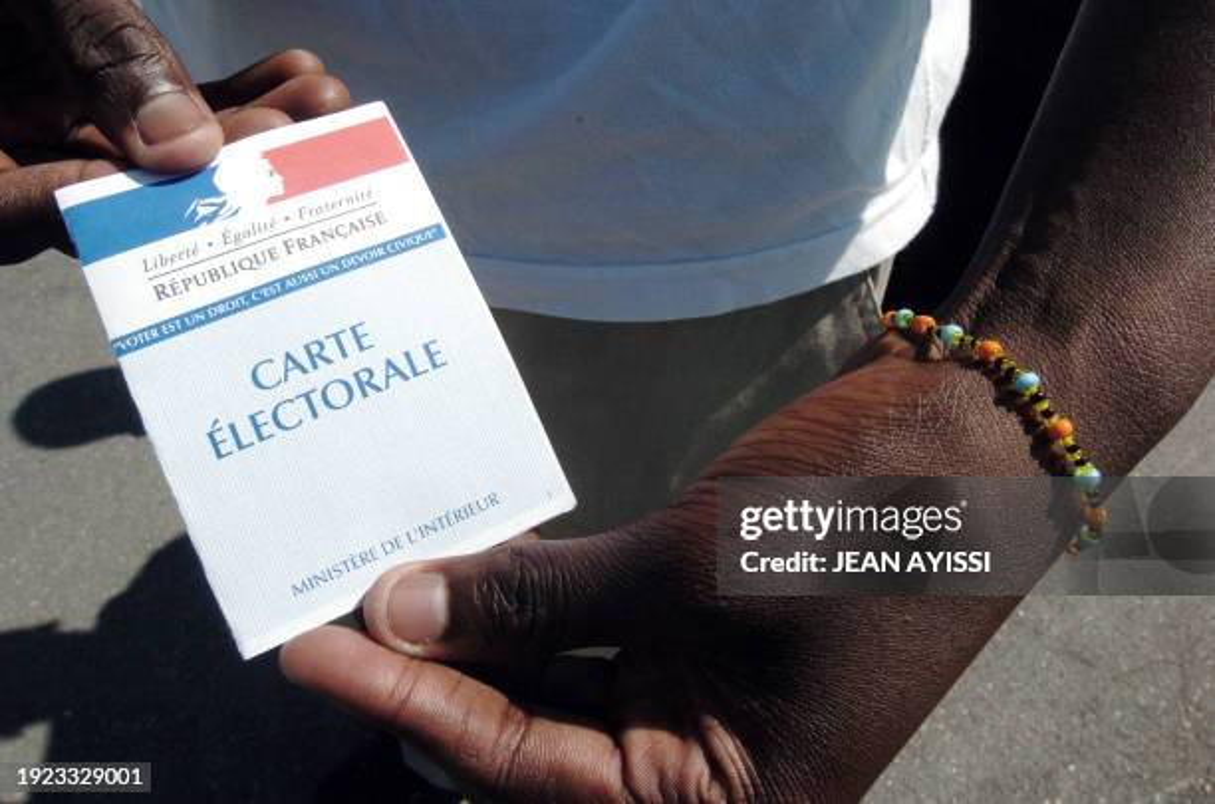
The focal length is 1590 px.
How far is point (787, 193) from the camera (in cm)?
37.3
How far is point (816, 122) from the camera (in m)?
0.362
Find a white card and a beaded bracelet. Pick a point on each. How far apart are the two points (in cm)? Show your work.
White card: pixel (312, 370), depth ≈ 34.1 cm
Beaded bracelet: pixel (1027, 409), depth ≈ 33.3 cm
Difference across the image ≈ 15.1 cm
Depth difference = 34.1 - 33.3 = 0.8 cm
Total distance = √(difference across the image² + depth difference²) = √(15.1² + 0.8²) = 15.1 cm
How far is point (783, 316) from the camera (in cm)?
41.1
